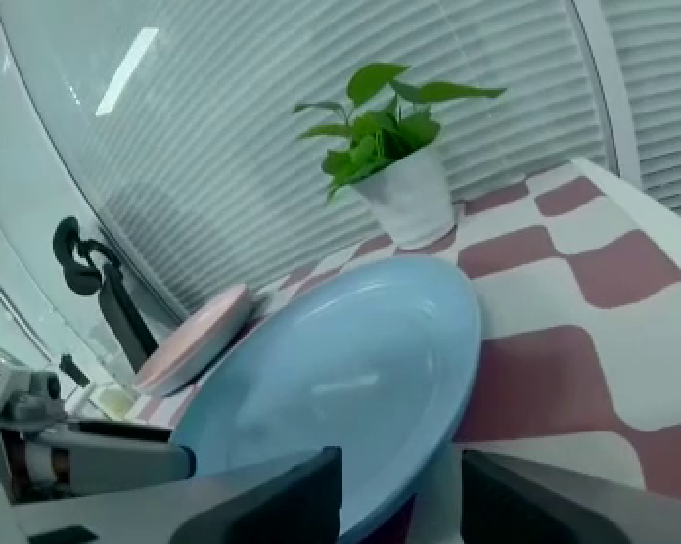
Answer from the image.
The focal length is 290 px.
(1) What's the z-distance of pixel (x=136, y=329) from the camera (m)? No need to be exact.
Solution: 0.62 m.
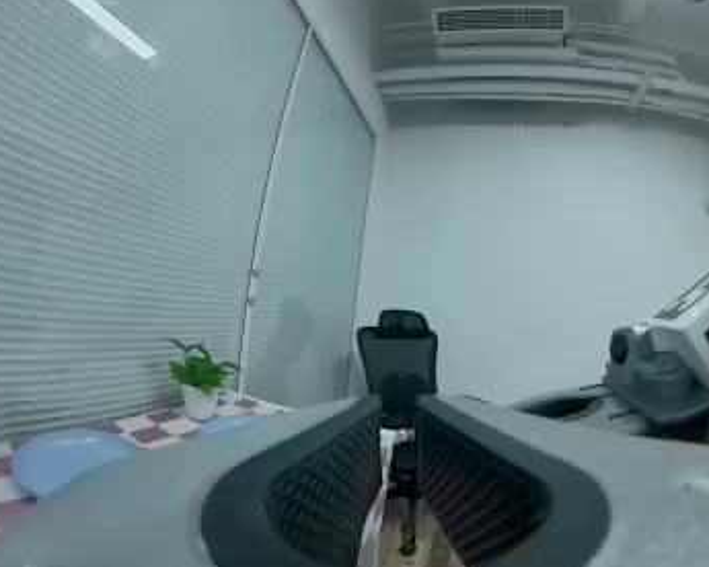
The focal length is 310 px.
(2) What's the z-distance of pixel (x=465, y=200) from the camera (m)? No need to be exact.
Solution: 2.14 m.
